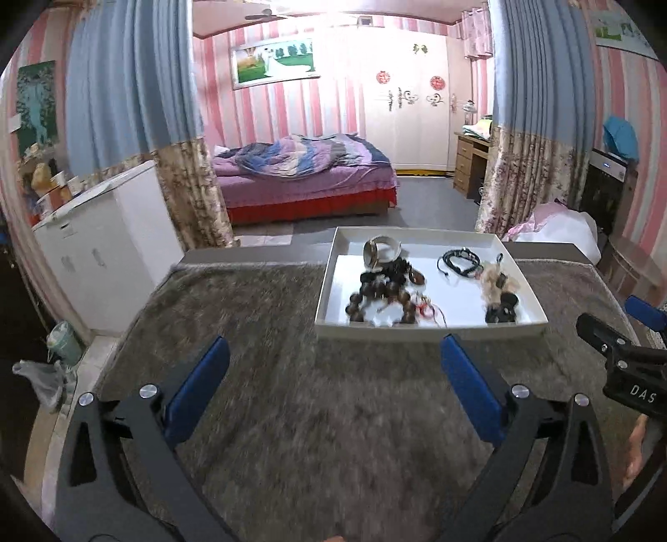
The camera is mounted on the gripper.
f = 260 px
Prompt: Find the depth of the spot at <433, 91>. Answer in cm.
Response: ~272.3 cm

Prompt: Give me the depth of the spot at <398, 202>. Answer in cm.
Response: ~261.2 cm

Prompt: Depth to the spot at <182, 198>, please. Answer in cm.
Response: ~133.5 cm

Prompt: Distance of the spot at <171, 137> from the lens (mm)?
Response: ~1123 mm

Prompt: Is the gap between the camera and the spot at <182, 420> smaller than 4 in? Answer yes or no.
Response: yes

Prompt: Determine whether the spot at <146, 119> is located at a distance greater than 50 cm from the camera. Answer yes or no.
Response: yes

